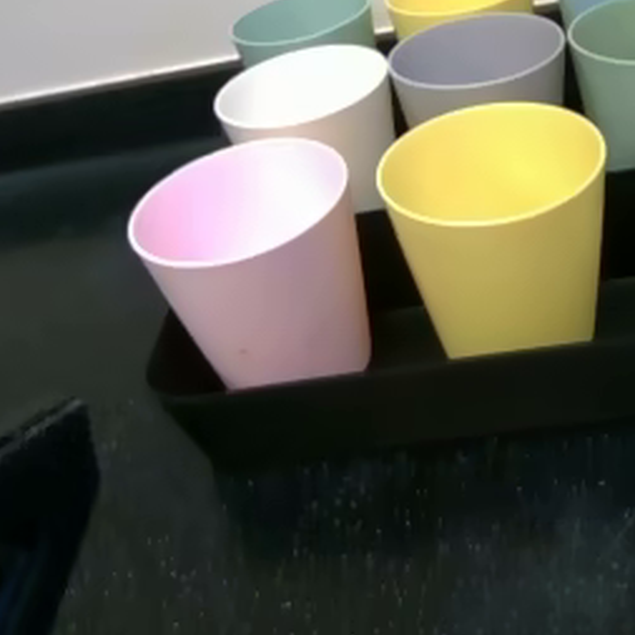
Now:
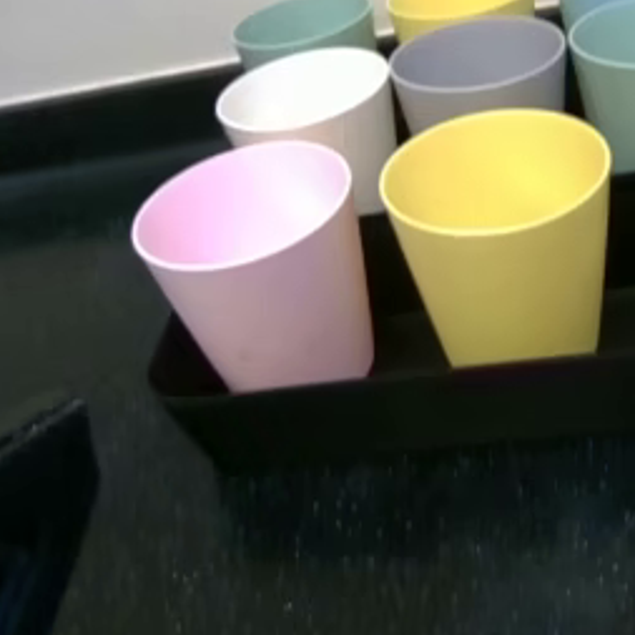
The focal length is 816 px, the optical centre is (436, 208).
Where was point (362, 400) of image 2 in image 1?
[359, 395]
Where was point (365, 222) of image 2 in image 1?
[362, 218]
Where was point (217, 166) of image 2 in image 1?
[214, 163]
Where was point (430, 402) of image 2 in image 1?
[426, 396]
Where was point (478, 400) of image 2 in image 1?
[473, 393]
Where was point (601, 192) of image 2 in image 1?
[596, 183]
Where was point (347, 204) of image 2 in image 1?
[344, 200]
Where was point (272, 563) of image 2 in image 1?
[269, 561]
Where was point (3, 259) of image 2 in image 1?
[0, 257]
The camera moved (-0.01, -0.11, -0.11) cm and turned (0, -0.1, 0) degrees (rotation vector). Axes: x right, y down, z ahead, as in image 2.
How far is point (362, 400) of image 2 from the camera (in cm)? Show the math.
Match in image 1: (359, 395)
Lens distortion: small
Without the rotation = (359, 395) rotated by (0, 0.1, 0) degrees = (360, 395)
Shift in y = 395 − 400 = -5 px, too small to triangulate
Depth by eye ≈ 26.4 cm
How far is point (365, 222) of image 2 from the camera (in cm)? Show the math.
Match in image 1: (362, 218)
Lens distortion: small
Without the rotation = (362, 218) rotated by (0, 0.1, 0) degrees = (363, 218)
Shift in y = 218 − 222 = -4 px, too small to triangulate
Depth by eye ≈ 31.8 cm
